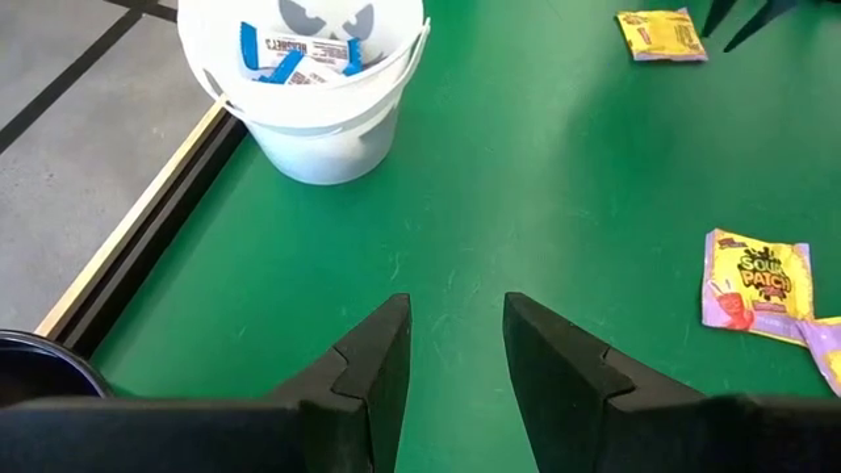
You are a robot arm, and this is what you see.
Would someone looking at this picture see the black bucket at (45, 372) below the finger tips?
Yes.
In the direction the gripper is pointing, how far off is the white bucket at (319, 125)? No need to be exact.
17 cm in the pointing direction.
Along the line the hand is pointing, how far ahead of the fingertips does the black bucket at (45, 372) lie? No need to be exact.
About 5 cm, forward only.
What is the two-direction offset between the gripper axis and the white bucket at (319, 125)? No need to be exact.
Move the gripper 7 cm to the left and 3 cm up.
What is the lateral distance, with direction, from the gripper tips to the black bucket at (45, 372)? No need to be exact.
Around 17 cm to the left.
